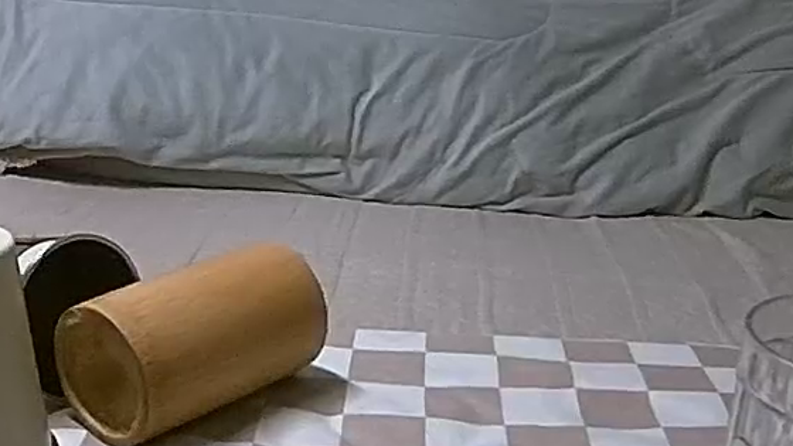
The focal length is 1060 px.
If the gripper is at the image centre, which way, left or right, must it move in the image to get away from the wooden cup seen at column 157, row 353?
right
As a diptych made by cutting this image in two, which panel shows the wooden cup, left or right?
left
